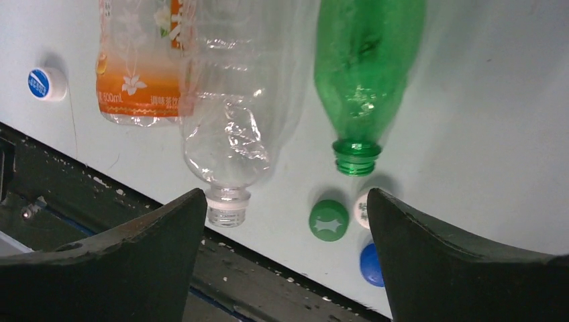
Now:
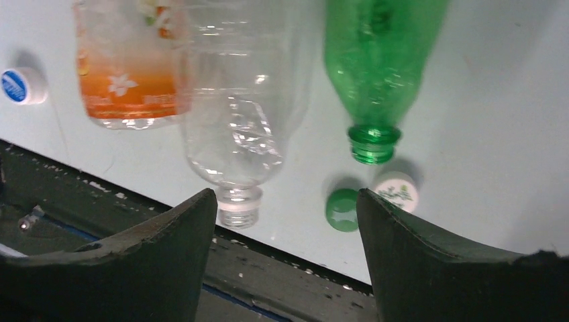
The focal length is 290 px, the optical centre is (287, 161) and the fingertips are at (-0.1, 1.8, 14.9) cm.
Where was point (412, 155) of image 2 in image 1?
[393, 172]
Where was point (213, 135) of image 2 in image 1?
[210, 136]
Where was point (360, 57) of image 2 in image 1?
[346, 77]
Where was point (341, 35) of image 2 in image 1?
[330, 56]
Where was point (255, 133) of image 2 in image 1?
[247, 138]
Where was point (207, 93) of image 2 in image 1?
[207, 97]
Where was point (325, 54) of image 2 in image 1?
[316, 73]
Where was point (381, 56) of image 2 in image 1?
[365, 77]
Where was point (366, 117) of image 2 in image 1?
[349, 131]
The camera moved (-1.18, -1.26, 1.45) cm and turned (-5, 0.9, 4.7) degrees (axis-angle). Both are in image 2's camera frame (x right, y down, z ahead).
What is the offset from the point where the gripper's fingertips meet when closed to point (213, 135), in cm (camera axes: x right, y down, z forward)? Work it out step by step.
In image 1: (210, 136)
Lens distortion: small
Corrected for the turn = (210, 136) rotated by (5, -0.9, -4.7) degrees = (201, 117)
Disparity in y = 117 − 135 = -18 px
Pixels from centre = 117 − 161 = -44 px
Depth = (focal length × move down − pixels from centre × move ahead) / disparity = (290 × (-1.26) − (-44) × 1.45) / (-18) = (-365.4 − (-63.8)) / (-18) = -301.6 / (-18) = 16.8 cm
Right of the camera = (x − centre x) × depth / focal length = (213 − 287) × 16.8 / 290 = -4.3 cm
Down from the camera = (y − centre y) × depth / focal length = (135 − 161) × 16.8 / 290 = -1.5 cm
From the fingertips = (right, down, depth) − fingertips = (-4.3, -1.5, 16.8) − (-0.1, 1.8, 14.9) = (-4.2, -3.3, 1.9) cm
Between the fingers? no
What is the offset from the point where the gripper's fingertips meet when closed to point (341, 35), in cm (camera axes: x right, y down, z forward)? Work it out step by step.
In image 1: (330, 56)
Lens distortion: small
Corrected for the turn = (330, 56) rotated by (5, -0.9, -4.7) degrees = (317, 23)
Disparity in x = 317 − 341 = -24 px
Pixels from centre = 317 − 287 = 30 px
Depth = (focal length × move right − pixels from centre × move ahead) / disparity = (290 × (-1.18) − 30 × 1.45) / (-24) = (-342.2 − 43.5) / (-24) = -385.7 / (-24) = 16.1 cm
Right of the camera = (x − centre x) × depth / focal length = (341 − 287) × 16.1 / 290 = 3.0 cm
Down from the camera = (y − centre y) × depth / focal length = (35 − 161) × 16.1 / 290 = -7.0 cm
From the fingertips = (right, down, depth) − fingertips = (3.0, -7.0, 16.1) − (-0.1, 1.8, 14.9) = (3.1, -8.8, 1.2) cm
Between the fingers? no
